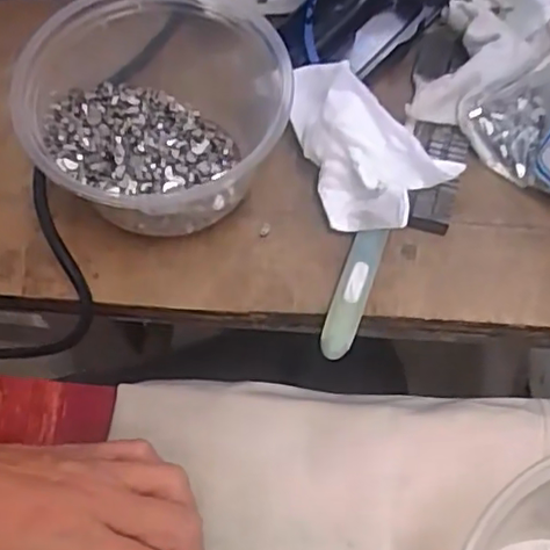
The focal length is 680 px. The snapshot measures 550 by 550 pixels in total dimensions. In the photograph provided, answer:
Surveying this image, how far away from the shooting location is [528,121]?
341 millimetres

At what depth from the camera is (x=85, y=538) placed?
0.23m

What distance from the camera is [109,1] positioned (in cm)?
33.4

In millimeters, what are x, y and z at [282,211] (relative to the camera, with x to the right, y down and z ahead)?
(3, -28, 341)

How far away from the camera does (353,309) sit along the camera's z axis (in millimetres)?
304

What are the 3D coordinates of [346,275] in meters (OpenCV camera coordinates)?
(0.032, 0.002, 0.316)

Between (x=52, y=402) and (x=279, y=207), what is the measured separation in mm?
146

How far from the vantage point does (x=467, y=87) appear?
13.39 inches

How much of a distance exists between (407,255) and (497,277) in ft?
0.14

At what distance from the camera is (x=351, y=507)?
0.29m

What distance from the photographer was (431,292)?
1.048 ft

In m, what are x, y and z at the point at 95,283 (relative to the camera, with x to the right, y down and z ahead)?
(-0.084, 0.006, 0.323)

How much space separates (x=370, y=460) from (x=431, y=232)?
0.365 feet

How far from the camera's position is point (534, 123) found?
341 millimetres

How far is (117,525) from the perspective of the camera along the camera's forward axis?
0.808 feet

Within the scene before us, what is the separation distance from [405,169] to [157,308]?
12.9cm
